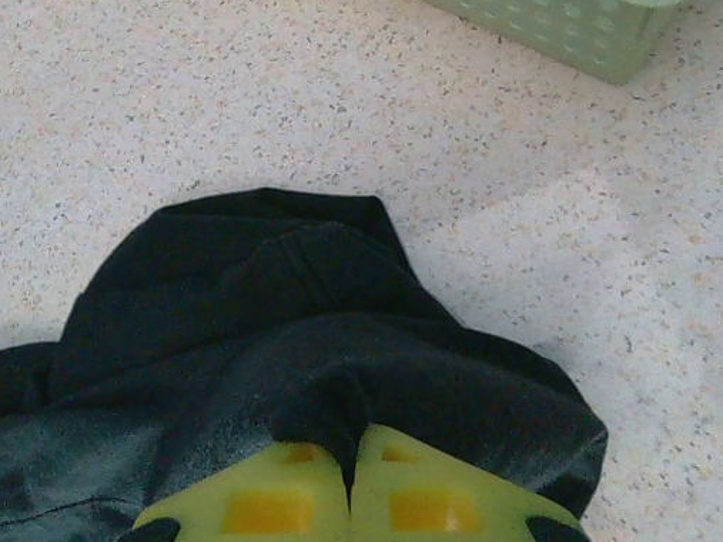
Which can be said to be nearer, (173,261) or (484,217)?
(484,217)

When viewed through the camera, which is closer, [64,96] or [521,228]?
[521,228]

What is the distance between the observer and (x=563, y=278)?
0.895 ft

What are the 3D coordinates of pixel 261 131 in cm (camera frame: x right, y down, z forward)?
(-6.0, -8.4, 33.3)

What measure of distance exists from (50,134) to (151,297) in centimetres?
16.6

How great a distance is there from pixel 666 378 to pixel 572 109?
0.137 metres

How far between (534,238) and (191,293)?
0.183 m

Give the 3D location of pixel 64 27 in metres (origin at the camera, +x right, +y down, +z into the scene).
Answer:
(-0.218, -0.179, 0.394)

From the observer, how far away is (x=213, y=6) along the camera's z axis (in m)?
0.357

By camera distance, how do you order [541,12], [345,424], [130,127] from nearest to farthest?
[345,424] → [541,12] → [130,127]

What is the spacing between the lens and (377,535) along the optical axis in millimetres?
61

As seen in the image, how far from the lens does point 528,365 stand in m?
0.253

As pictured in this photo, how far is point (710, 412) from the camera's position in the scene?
248 mm

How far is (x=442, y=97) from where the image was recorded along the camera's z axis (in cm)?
30.3

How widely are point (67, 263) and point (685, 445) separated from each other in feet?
1.187

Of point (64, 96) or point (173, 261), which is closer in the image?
point (173, 261)

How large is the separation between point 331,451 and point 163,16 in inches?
14.70

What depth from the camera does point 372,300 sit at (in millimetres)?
276

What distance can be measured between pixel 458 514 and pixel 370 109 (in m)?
0.271

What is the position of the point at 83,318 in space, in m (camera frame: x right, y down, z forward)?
(-0.163, 0.028, 0.321)

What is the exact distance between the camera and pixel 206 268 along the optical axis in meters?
0.310

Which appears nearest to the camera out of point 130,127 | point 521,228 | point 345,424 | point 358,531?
point 358,531

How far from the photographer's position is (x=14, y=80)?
1.314 feet
